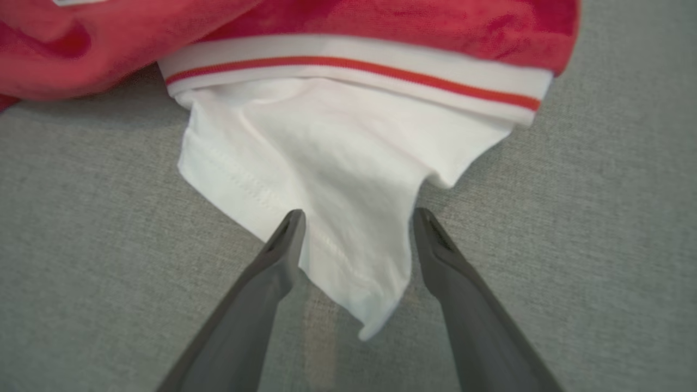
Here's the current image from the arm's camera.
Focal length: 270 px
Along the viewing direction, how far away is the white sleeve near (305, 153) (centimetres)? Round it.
The white sleeve near (305, 153) sits about 10 centimetres away.
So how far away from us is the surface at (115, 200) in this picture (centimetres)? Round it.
Somewhere near 12 centimetres.
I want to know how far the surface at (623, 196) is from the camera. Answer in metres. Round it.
Roughly 0.12 metres.
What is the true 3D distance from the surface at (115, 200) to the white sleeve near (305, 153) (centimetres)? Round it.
Just about 9 centimetres.
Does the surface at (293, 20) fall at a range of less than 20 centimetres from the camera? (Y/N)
Y
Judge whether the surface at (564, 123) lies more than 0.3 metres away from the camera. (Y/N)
N
